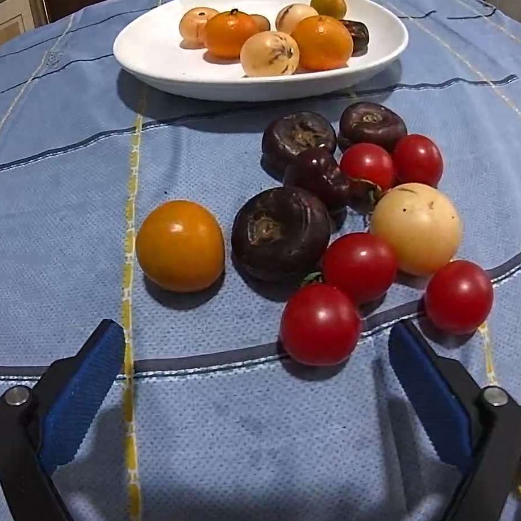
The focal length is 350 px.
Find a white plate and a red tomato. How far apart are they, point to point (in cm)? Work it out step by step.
White plate: pixel (148, 48), depth ~ 27.3 cm
Red tomato: pixel (321, 322), depth ~ 11.5 cm
Offset across the image ~ 22.7 cm
Depth offset = 27.3 - 11.5 = 15.8 cm
Total distance = sqrt(offset across the image**2 + depth offset**2) = sqrt(22.7**2 + 15.8**2) = 27.7 cm
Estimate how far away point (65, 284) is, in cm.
15.8
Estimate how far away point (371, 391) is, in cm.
12.0
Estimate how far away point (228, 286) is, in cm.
15.2
